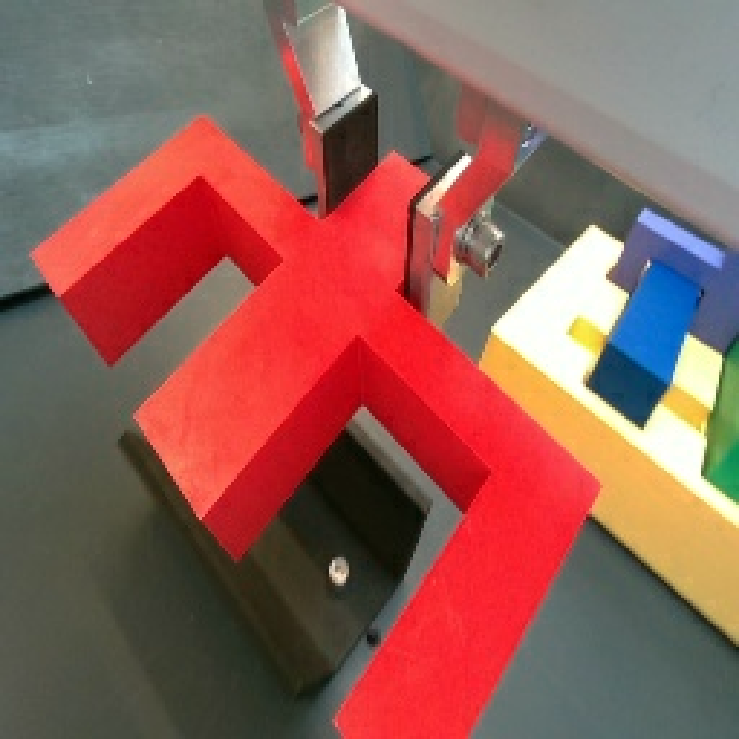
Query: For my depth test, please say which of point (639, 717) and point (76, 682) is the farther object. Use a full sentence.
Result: In this photo, of point (639, 717) and point (76, 682), the more distant one is point (639, 717).
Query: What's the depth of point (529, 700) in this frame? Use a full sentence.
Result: The depth of point (529, 700) is 21.4 cm.
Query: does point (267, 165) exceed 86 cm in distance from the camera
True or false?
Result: false
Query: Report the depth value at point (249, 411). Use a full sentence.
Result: The depth of point (249, 411) is 11.9 cm.
